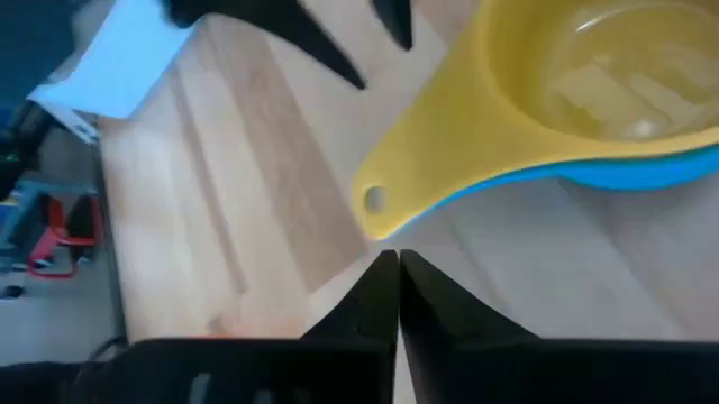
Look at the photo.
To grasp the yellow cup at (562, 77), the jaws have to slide right.
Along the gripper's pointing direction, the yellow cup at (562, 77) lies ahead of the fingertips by five centimetres.
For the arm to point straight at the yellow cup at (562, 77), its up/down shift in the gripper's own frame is five centimetres up.
